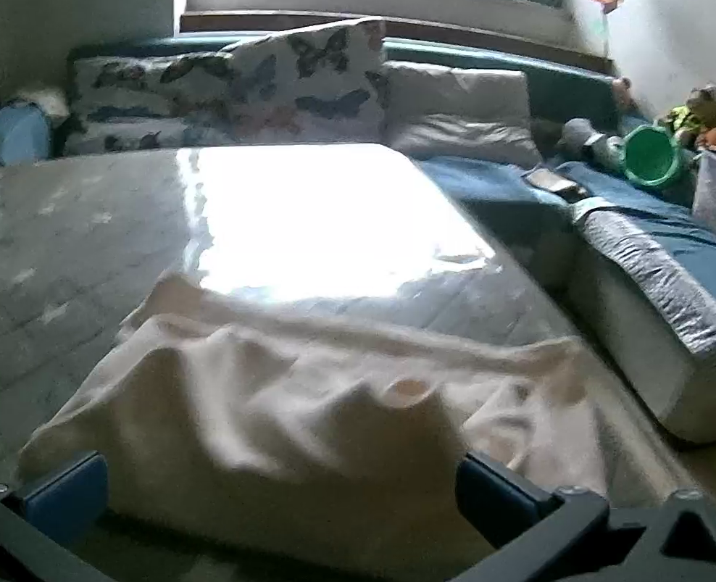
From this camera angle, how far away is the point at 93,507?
0.333 feet

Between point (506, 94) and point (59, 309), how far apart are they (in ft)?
6.287

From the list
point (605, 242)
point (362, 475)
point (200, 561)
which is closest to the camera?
point (362, 475)

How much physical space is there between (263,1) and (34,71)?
1130 millimetres

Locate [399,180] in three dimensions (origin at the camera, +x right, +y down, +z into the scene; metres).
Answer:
(0.049, -0.125, 0.603)

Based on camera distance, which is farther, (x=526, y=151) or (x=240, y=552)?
(x=526, y=151)

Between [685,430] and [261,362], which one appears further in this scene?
[685,430]

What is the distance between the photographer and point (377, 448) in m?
0.171

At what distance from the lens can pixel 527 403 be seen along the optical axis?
0.278 meters

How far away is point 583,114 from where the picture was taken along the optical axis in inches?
81.75

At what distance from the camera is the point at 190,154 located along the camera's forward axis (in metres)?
0.641

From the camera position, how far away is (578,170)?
1.819 metres

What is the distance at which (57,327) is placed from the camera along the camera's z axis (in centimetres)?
31.5

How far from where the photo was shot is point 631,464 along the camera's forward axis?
0.863ft

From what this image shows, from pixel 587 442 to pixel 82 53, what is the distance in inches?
84.07

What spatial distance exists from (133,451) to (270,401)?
6.3cm

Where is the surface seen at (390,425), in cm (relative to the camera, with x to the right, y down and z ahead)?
(1.1, 4.2, 16.8)

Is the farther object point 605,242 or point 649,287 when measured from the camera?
point 605,242

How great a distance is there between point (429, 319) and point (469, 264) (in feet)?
0.315

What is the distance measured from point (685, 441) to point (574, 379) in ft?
3.882

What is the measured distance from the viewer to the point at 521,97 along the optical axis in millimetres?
1929

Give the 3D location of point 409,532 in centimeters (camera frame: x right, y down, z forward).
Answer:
(2.0, 8.4, 17.6)

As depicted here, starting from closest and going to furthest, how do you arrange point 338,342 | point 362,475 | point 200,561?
1. point 362,475
2. point 200,561
3. point 338,342
